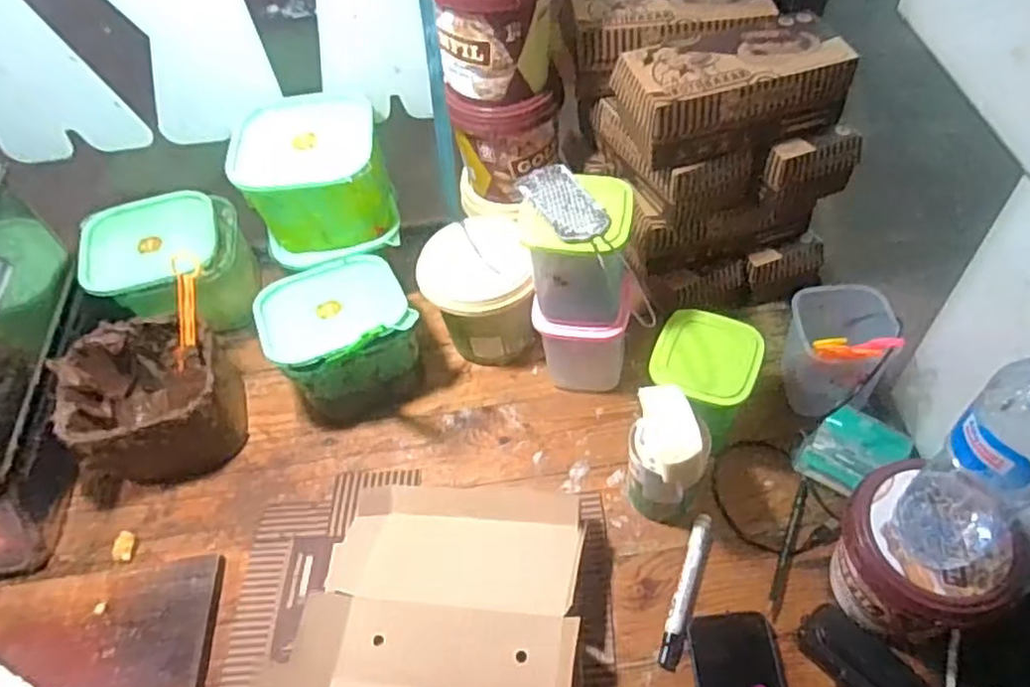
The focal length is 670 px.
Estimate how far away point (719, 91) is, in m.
0.610
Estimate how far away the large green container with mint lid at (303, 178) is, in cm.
75.7
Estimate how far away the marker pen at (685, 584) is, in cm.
62.1
